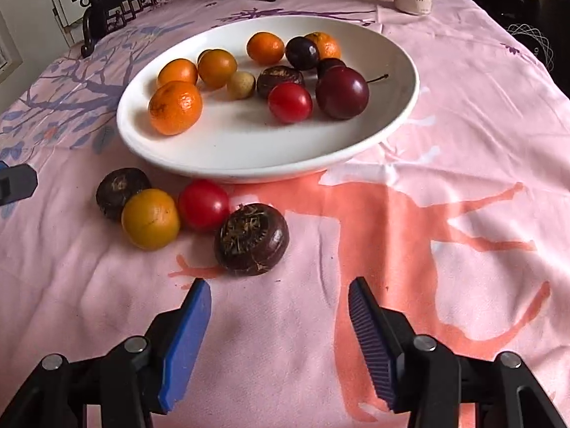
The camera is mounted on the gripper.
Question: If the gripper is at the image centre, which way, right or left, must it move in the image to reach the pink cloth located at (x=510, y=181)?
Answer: Right.

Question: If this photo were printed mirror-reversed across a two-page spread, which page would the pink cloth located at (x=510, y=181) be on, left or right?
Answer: Left.

